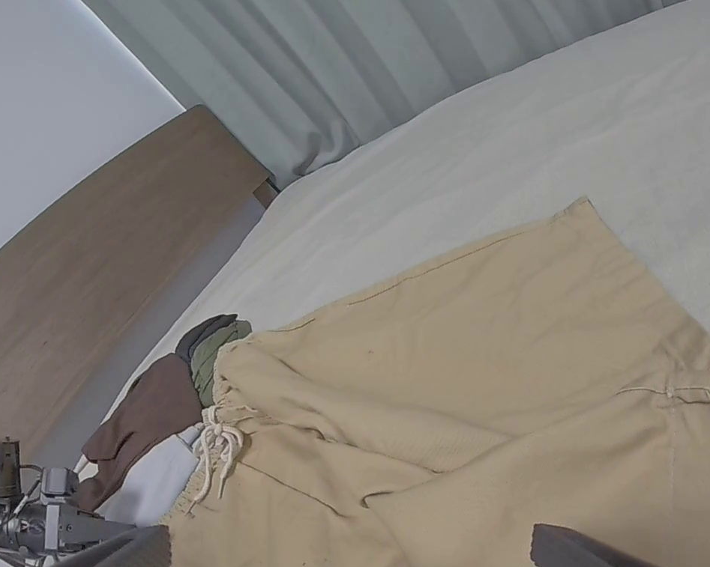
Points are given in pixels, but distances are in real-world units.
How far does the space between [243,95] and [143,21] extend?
457mm

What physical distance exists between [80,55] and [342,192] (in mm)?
1143

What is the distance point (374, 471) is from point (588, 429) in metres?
0.13

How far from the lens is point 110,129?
1159 millimetres

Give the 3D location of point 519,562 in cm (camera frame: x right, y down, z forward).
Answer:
(7.6, 12.4, 14.0)

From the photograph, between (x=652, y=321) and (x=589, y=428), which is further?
(x=652, y=321)

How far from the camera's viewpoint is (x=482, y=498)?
0.15 m

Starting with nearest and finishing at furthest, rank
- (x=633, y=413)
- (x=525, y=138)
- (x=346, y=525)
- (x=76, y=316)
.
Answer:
1. (x=633, y=413)
2. (x=346, y=525)
3. (x=525, y=138)
4. (x=76, y=316)

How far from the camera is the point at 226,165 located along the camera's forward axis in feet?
4.49

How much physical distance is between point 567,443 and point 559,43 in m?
1.11

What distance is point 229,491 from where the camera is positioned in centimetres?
31.9

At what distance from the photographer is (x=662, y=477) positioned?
124mm

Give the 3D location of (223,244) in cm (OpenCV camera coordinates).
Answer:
(-44.0, -13.7, 127.5)

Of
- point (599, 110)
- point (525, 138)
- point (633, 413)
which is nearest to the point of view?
point (633, 413)

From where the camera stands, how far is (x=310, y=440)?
1.046 feet

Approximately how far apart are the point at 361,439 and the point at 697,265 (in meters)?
0.26

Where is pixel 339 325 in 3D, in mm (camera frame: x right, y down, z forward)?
(-18, 46, 430)

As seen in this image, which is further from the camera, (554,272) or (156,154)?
(156,154)

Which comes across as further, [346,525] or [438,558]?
[346,525]

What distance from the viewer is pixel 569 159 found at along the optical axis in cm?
42.2

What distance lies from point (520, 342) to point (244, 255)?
3.034 ft

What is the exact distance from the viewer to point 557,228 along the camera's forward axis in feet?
1.09

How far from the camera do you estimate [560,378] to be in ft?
0.70
